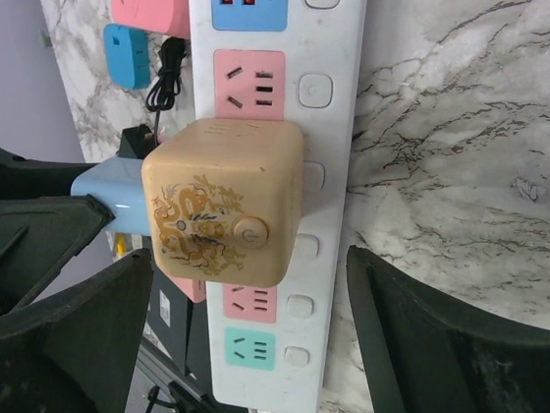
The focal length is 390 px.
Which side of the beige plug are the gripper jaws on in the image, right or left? right
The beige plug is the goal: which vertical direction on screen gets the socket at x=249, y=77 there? down
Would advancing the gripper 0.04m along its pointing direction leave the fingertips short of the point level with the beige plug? No.
